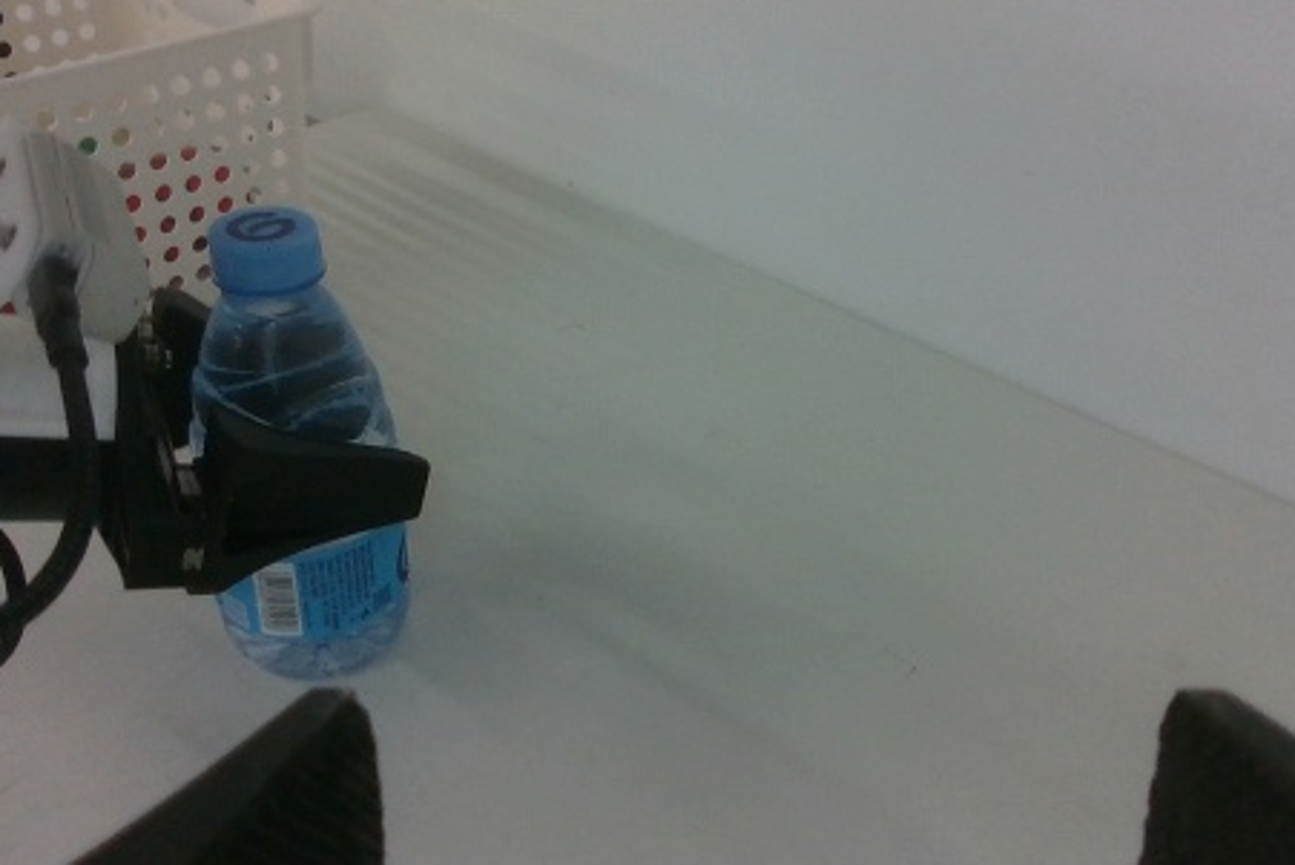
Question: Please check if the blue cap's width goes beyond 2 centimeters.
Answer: Yes.

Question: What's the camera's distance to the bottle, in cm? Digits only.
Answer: 44.1

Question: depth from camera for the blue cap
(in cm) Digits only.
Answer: 38.8

